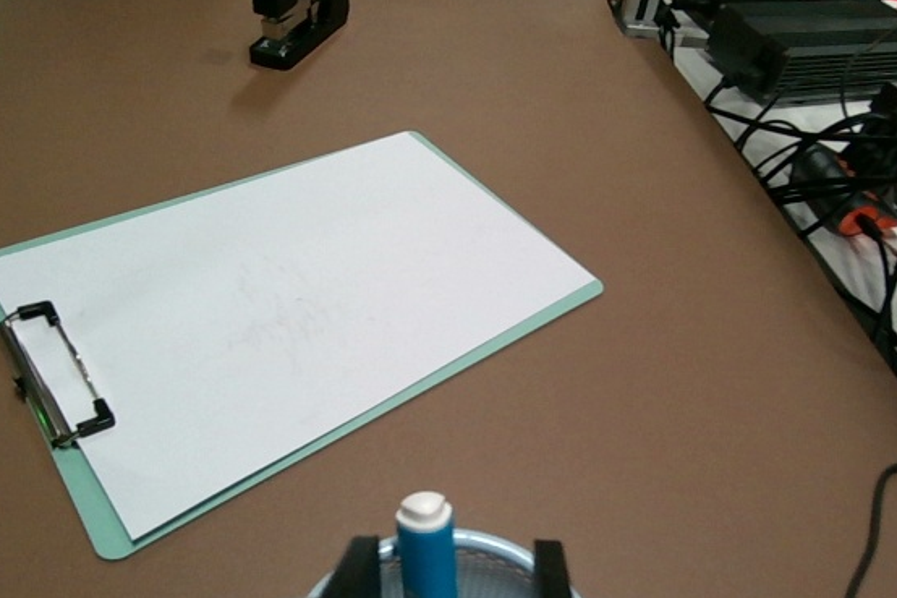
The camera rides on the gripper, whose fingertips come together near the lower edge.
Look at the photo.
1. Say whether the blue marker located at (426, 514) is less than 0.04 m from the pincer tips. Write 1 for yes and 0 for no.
1
